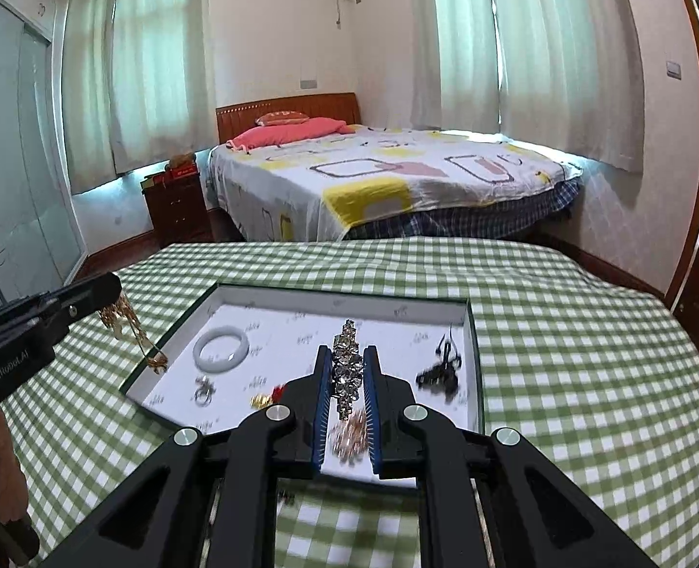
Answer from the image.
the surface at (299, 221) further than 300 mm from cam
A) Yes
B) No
A) Yes
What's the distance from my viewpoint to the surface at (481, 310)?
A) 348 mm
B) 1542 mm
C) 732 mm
A) 348 mm
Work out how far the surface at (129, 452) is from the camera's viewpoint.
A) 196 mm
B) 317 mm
A) 196 mm
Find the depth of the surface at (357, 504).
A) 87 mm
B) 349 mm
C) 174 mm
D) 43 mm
C) 174 mm
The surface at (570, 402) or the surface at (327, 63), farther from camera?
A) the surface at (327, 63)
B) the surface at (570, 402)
A) the surface at (327, 63)
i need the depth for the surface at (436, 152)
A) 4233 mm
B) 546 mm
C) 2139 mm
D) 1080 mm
D) 1080 mm
